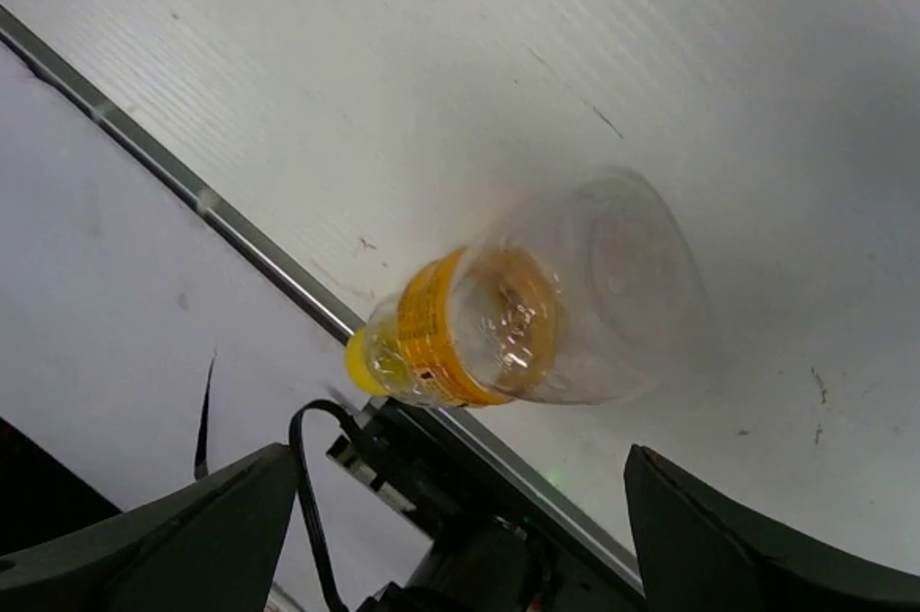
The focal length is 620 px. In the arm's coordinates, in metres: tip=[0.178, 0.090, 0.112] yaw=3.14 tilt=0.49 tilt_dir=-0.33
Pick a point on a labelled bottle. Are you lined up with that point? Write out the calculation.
Labelled bottle: at (575, 300)
Going straight down, the gripper lands at: (547, 336)
Offset right in the picture ≈ 0.007 m
Offset up in the picture ≈ 0.014 m
Picture right, in the arm's axes = (cos(yaw), sin(yaw)) = (cos(3.14), sin(3.14)) = (-1.000, 0.002)
Picture up, in the arm's axes = (-sin(yaw), cos(yaw)) = (-0.002, -1.000)
Move = offset right × picture right + offset up × picture up = 0.007 × (-1.000, 0.002) + 0.014 × (-0.002, -1.000) = (-0.007, -0.014) m
New position = tip + move = (0.178, 0.090) + (-0.007, -0.014) = (0.171, 0.076) m
Length of the move = √((-0.007)² + (-0.014)²) = 0.016 m
Lined up (within 0.02 m)? 0.016 < 0.02, so yes
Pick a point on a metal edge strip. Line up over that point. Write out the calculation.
Metal edge strip: at (49, 67)
Going straight down, the gripper lands at: (547, 336)
Offset right in the picture ≈ -0.274 m
Offset up in the picture ≈ 0.031 m
Picture right, in the arm's axes = (cos(yaw), sin(yaw)) = (cos(3.14), sin(3.14)) = (-1.000, 0.002)
Picture up, in the arm's axes = (-sin(yaw), cos(yaw)) = (-0.002, -1.000)
Move = offset right × picture right + offset up × picture up = -0.274 × (-1.000, 0.002) + 0.031 × (-0.002, -1.000) = (0.274, -0.032) m
New position = tip + move = (0.178, 0.090) + (0.274, -0.032) = (0.452, 0.058) m
Length of the move = √(0.274² + (-0.032)²) = 0.276 m
Already lined up (within 0.02 m)? 0.276 ≥ 0.02, so no
